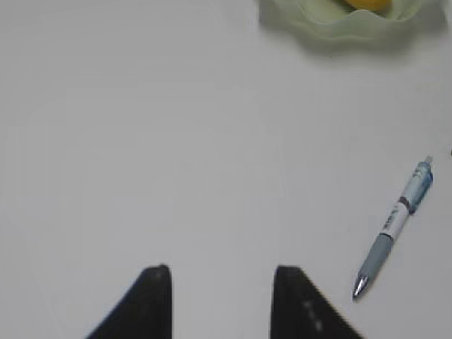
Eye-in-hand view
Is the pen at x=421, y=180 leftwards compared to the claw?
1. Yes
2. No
2.

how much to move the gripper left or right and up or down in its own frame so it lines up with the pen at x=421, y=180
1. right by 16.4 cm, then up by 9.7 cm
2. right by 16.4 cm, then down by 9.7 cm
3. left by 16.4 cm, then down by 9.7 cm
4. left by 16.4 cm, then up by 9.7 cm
2.

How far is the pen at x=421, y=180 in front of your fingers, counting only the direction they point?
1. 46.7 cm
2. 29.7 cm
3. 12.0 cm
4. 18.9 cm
2.

